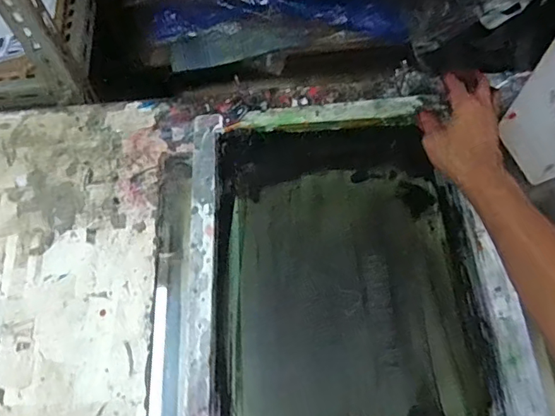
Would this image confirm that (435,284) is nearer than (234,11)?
Yes

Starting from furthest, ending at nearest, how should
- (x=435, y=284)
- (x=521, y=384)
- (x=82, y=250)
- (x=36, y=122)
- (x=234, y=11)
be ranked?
(x=234, y=11), (x=36, y=122), (x=82, y=250), (x=435, y=284), (x=521, y=384)

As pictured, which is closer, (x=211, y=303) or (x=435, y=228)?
(x=211, y=303)

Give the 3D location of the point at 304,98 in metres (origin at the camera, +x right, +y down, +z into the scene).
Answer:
(0.037, -0.156, 0.717)

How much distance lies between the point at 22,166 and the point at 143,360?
336mm

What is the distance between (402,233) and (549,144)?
0.193m

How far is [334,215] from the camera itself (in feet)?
2.060

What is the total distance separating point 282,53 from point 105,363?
0.658m

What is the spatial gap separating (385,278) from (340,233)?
0.252 ft

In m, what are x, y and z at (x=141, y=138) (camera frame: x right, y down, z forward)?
(-0.197, -0.099, 0.709)

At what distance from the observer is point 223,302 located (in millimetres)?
582

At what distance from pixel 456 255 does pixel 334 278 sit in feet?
0.477

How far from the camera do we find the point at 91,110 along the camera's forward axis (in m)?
0.735

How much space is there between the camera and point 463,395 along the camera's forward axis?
51.5 centimetres

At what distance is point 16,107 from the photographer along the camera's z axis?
740 mm

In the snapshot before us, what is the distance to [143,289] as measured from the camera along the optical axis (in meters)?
0.626

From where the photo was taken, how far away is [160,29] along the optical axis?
0.929m

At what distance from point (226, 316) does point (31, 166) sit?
1.213ft

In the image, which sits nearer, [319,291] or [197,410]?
[197,410]

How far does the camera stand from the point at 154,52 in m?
0.948

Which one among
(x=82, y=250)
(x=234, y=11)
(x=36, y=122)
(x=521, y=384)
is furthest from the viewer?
(x=234, y=11)

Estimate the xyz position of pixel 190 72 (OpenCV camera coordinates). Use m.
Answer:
(-0.172, -0.265, 0.976)

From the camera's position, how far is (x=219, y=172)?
0.658 m
